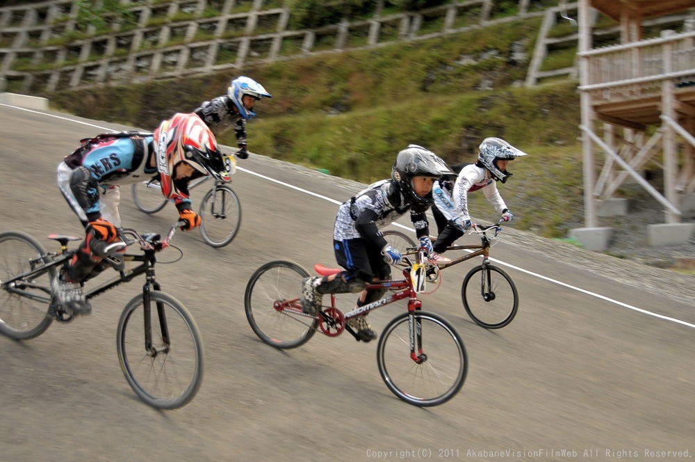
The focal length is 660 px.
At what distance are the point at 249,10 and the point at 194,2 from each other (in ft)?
11.1

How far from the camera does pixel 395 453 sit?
16.6 ft

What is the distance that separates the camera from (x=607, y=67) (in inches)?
631

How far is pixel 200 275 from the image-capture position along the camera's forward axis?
8.53 metres

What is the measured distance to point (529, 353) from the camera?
7.69 metres

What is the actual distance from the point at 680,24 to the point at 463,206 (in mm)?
15676

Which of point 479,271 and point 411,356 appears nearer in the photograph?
point 411,356

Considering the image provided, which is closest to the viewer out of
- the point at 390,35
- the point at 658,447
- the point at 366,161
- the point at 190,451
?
the point at 190,451

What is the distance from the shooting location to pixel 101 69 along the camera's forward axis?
2969 centimetres

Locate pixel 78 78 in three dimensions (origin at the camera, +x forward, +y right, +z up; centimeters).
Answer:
(2962, -1197, 677)

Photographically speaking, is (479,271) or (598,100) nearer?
(479,271)

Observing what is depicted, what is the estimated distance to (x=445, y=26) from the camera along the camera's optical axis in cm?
2458

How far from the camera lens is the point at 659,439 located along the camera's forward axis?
19.5 ft

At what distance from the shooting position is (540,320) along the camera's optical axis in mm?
8914

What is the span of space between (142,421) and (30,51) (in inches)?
1235

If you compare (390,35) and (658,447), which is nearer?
(658,447)

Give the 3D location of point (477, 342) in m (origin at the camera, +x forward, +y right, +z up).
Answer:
(7.78, 1.52, -1.31)

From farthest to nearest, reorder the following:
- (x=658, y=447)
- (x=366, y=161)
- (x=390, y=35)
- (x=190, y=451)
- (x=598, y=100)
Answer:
1. (x=390, y=35)
2. (x=366, y=161)
3. (x=598, y=100)
4. (x=658, y=447)
5. (x=190, y=451)

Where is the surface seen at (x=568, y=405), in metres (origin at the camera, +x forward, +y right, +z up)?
(6.38, 2.12, -1.68)

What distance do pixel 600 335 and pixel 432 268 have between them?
374 centimetres

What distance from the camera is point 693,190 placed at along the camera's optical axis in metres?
15.7

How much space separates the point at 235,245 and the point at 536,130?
12638 millimetres

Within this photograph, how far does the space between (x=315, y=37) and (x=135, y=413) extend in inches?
940
